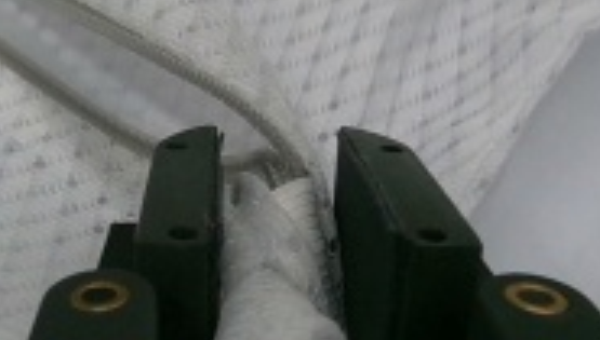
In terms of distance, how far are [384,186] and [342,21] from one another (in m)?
0.067

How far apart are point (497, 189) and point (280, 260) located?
73 mm

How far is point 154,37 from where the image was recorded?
0.408 ft

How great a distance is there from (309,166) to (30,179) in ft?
0.162

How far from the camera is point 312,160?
112 mm

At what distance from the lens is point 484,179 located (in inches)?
5.39

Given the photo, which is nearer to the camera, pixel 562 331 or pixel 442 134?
pixel 562 331

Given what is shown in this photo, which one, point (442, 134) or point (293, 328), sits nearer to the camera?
point (293, 328)

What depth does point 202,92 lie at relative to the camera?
0.418 feet

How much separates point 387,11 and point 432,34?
10 mm

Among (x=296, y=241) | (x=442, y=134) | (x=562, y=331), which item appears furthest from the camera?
(x=442, y=134)

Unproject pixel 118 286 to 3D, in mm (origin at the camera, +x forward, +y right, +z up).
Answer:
(69, -18, -12)

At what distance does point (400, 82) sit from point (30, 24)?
7.4 cm

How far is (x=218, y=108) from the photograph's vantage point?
0.126m

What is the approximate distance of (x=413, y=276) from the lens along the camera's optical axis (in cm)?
7.4

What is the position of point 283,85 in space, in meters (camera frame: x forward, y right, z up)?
(0.132, -0.003, 0.016)

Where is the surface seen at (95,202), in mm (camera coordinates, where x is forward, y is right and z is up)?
(118, -35, -6)

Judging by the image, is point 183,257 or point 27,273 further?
point 27,273

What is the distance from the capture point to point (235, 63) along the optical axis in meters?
0.121

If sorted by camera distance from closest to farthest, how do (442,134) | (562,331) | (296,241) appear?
(562,331) < (296,241) < (442,134)

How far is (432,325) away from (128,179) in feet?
0.212

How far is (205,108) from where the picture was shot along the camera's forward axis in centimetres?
12.6

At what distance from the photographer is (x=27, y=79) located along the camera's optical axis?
0.426ft
